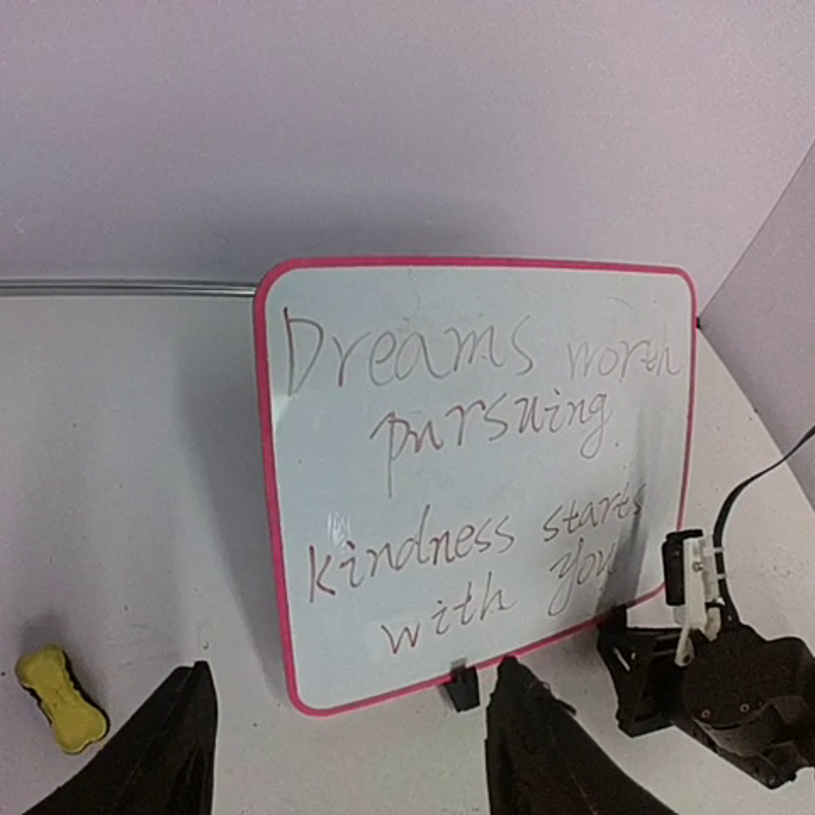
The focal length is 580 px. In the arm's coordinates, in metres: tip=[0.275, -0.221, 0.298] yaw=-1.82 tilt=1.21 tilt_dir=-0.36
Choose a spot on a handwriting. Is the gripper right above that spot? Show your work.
Handwriting: at (483, 433)
Spot straight below the gripper: (234, 786)
Gap right in the picture ≈ 0.121 m
Gap up in the picture ≈ 0.198 m
Picture right, in the arm's axes = (cos(yaw), sin(yaw)) = (cos(-1.82), sin(-1.82)) = (-0.247, -0.969)
Picture up, in the arm's axes = (-sin(yaw), cos(yaw)) = (0.969, -0.247)
Move = gap right * picture right + gap up * picture up = 0.121 * (-0.247, -0.969) + 0.198 * (0.969, -0.247) = (0.162, -0.166) m
New position = tip + move = (0.275, -0.221) + (0.162, -0.166) = (0.437, -0.387) m
Length of the move = sqrt(0.162^2 + (-0.166)^2) = 0.232 m
Lined up (within 0.02 m)? 0.232 >= 0.02, so no
